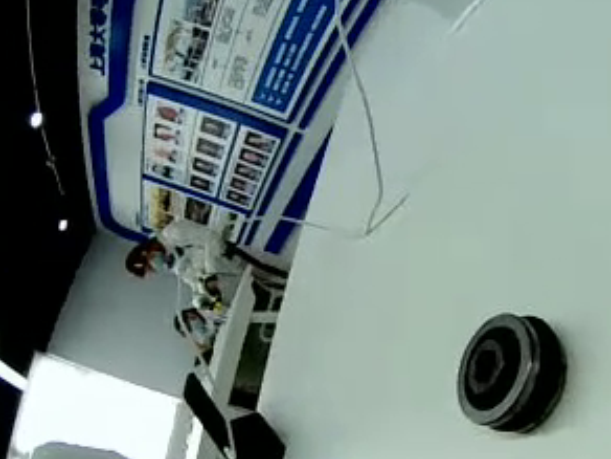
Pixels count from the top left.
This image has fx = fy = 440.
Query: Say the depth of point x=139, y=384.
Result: 382 centimeters.
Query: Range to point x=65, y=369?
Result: 371 centimeters.
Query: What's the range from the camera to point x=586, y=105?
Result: 17 centimeters.
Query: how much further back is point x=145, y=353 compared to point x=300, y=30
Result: 162 centimeters.
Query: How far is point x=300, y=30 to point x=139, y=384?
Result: 331 centimeters.
